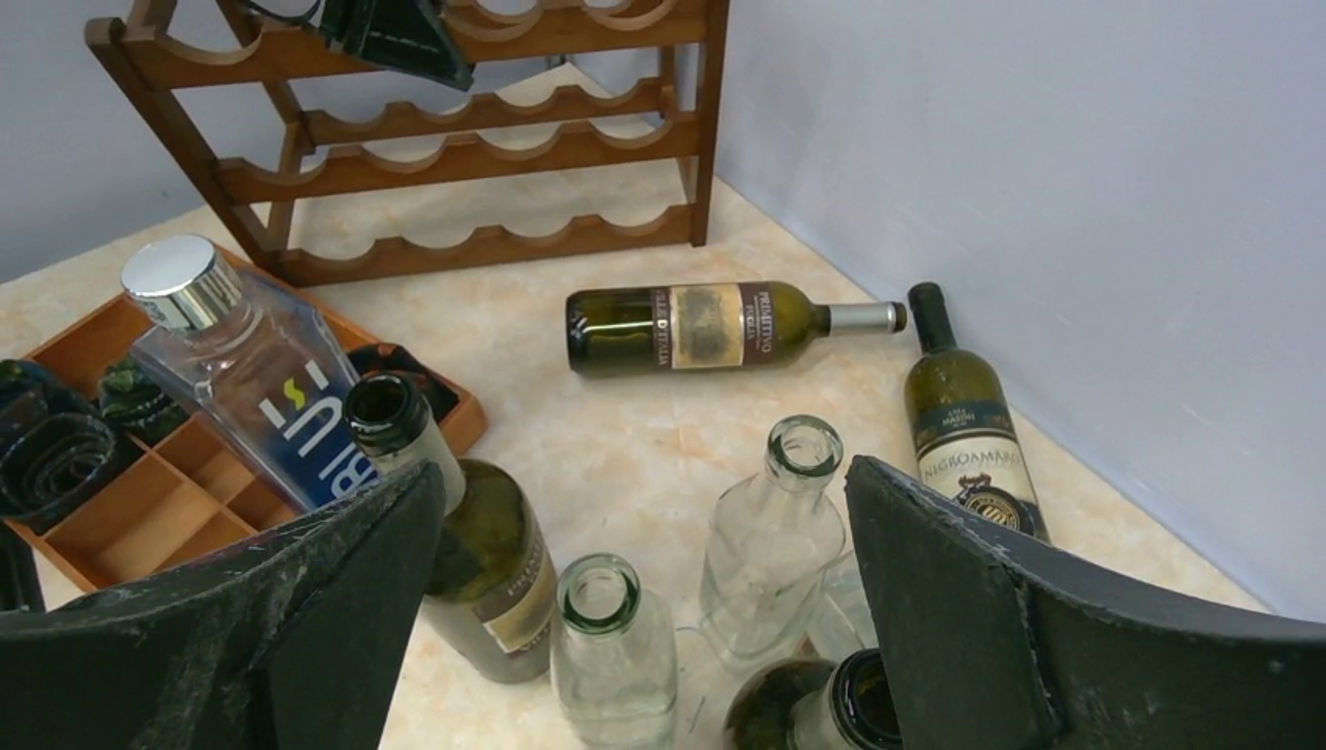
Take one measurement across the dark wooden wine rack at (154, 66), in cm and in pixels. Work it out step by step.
True size ≈ 43.4 cm
Edge pixels: (163, 142), (715, 142)
Apparent size = 715 - 163 = 552 px
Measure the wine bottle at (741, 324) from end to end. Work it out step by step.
True size ≈ 29.3 cm
Edge pixels: (566, 334), (906, 316)
Apparent size = sqrt((906 - 566)^2 + (334 - 316)^2) = 340 px
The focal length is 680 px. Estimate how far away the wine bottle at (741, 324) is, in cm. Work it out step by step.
Depth = focal length * true size / apparent size = 680 * 29.3 / 340 = 58.6 cm
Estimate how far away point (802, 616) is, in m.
0.326
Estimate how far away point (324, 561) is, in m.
0.095
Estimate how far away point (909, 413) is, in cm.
55.1
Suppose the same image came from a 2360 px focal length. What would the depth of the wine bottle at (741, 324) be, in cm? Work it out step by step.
Depth = focal length * true size / apparent size = 2360 * 29.3 / 340 = 203.4 cm
